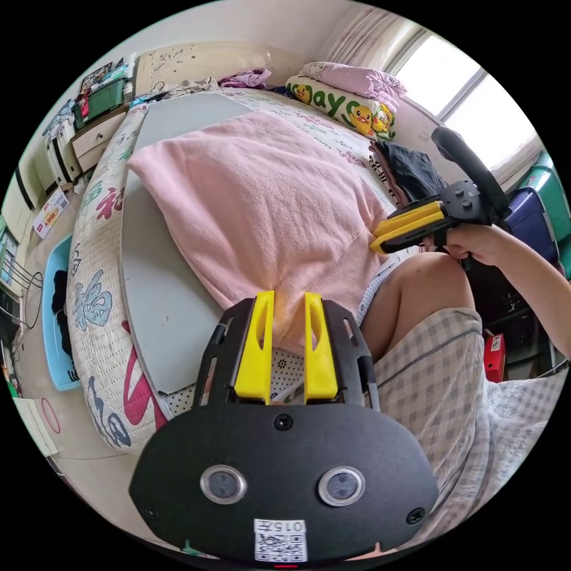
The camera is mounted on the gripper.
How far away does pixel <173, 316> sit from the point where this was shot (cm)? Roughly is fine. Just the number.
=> 15
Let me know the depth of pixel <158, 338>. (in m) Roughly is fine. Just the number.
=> 0.14
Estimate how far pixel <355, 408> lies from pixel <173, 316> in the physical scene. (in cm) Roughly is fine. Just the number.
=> 18
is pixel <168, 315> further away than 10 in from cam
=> No.
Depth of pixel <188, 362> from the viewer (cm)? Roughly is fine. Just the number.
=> 14
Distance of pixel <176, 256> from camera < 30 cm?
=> Yes.
